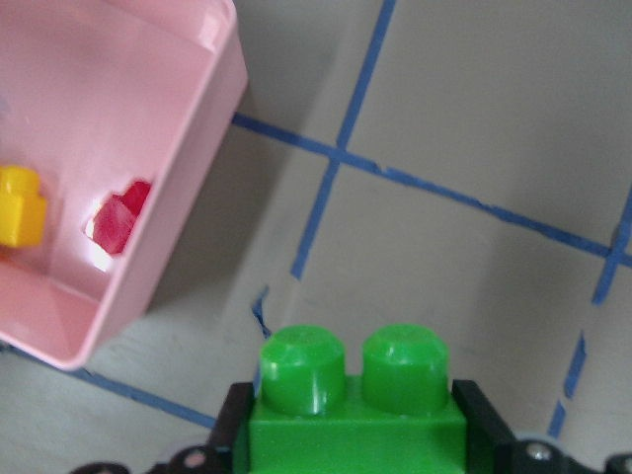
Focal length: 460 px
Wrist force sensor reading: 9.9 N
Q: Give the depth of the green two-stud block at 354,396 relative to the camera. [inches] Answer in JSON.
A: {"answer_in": 5.9}
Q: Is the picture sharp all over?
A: No, the image looks soft and somewhat blurry.
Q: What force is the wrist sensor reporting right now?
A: The wrist force sensor is reporting 9.9 N.
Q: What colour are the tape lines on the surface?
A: The tape lines are blue.
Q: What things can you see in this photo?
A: Toy blocks, a bin, gripper fingers, taped surface
